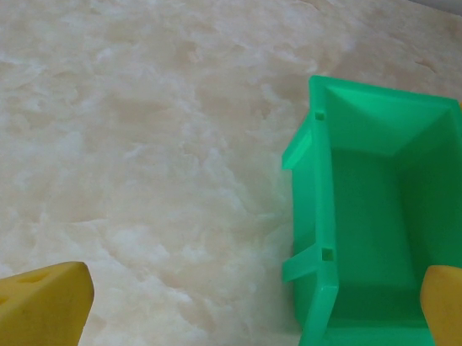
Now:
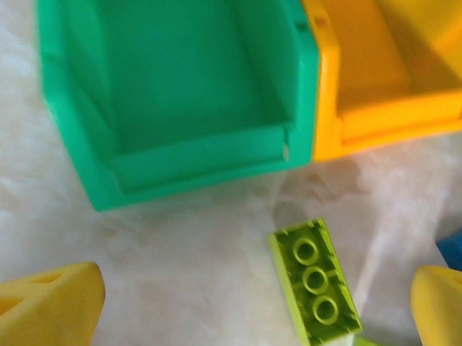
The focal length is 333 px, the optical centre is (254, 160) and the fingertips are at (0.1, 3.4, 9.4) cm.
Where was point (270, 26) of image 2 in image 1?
[459, 239]
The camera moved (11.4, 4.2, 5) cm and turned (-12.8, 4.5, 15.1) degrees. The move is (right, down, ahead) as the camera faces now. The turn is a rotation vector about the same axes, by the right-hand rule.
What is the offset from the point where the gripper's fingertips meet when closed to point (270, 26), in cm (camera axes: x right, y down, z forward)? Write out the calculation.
In image 1: (459, 239)
Lens distortion: small
With the camera's turn undone = (459, 239) rotated by (12.8, -4.5, -15.1) degrees = (426, 113)
Disparity in x = 426 - 270 = 156 px
Pixels from centre = 426 - 254 = 172 px
Depth = (focal length × move right - pixels from centre × move ahead) / disparity = (333 × 11.4 - 172 × 5) / 156 = (3796.2 - 860) / 156 = 2936.2 / 156 = 18.8 cm
Right of the camera = (x - centre x) × depth / focal length = (270 - 254) × 18.8 / 333 = 0.9 cm
Down from the camera = (y - centre y) × depth / focal length = (26 - 160) × 18.8 / 333 = -7.6 cm
From the fingertips = (right, down, depth) - fingertips = (0.9, -7.6, 18.8) - (0.1, 3.4, 9.4) = (0.8, -11.0, 9.4) cm
Would the fingertips close on that exact spot? no
